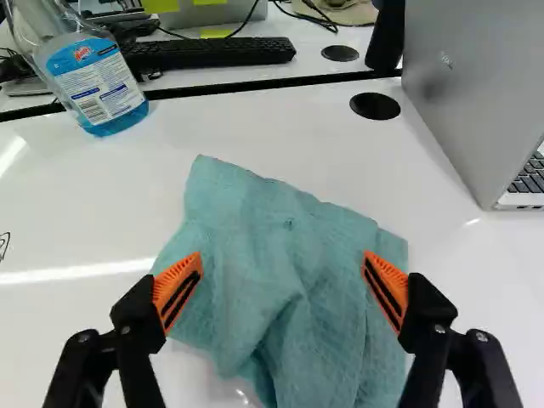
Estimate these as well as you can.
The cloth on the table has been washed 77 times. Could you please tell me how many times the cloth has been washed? The cloth has been washed 77 times.
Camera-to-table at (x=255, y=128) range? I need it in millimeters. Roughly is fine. Roughly 333 mm.
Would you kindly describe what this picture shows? Two gripper fingers with orange tips are positioned over a crumpled cloth on a white table, with a bottle of cleaner, a keyboard and a laptop nearby.
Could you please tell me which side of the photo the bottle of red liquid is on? It's on the left, but the liquid is blue.
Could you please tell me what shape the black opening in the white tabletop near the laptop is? Round, like an oval from this angle.
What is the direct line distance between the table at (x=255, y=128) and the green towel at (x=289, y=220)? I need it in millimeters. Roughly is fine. They're about 207 mm apart.
